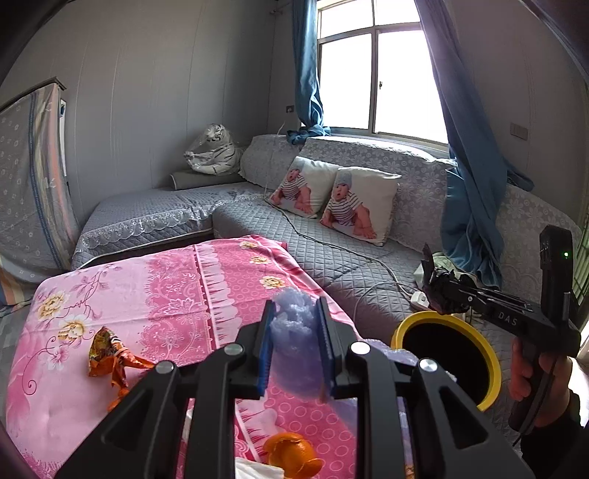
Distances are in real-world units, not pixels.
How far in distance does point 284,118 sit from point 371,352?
2538mm

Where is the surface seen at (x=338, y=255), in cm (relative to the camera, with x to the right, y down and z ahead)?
(17.2, 2.1, 88.4)

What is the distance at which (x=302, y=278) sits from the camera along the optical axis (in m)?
0.541

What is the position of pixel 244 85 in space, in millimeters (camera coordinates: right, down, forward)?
(-559, -1850, 2005)

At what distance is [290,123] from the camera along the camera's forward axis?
81.99 inches

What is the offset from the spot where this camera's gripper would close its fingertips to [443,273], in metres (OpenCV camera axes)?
(0.171, -0.008, 0.089)

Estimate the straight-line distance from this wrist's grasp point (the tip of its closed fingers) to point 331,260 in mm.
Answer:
725

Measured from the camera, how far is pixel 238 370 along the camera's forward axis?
7.1cm

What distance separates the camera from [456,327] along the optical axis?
41.0 centimetres

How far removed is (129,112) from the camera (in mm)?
1389

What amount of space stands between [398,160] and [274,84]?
193.5 cm

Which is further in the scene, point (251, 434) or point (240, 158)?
point (240, 158)

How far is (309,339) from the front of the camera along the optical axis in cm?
10.3

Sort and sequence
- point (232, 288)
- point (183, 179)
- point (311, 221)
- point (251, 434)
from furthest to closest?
point (183, 179) > point (311, 221) > point (232, 288) > point (251, 434)

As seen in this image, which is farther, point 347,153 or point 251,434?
point 347,153

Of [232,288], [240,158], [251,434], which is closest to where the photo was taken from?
[251,434]

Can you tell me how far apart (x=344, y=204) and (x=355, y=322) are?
675mm

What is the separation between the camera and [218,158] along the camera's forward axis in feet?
6.489

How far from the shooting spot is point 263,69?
201.6 centimetres

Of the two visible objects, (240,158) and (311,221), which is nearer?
(311,221)

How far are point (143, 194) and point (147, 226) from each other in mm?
755

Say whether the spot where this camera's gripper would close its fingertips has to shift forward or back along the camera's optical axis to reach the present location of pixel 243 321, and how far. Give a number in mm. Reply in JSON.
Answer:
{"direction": "forward", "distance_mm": 238}

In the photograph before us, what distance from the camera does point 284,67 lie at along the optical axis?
1907 millimetres

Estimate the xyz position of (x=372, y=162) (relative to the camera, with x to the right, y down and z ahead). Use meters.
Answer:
(0.460, -0.518, 1.211)

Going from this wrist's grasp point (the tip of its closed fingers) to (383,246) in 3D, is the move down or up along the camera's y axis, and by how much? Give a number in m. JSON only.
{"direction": "up", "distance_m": 0.054}

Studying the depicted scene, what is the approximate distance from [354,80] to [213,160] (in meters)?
1.517

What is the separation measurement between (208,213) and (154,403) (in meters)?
1.474
